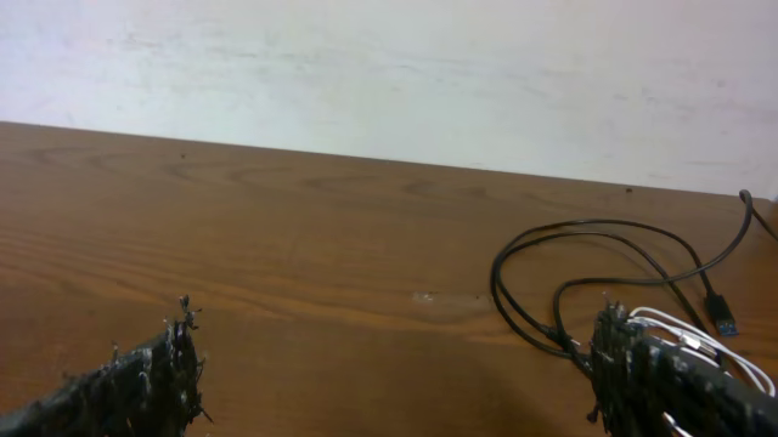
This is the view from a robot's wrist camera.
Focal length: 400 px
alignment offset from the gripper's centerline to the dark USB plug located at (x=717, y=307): Right 12.0 inches and down 6.1 inches.
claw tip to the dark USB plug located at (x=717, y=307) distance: 16.0 inches.
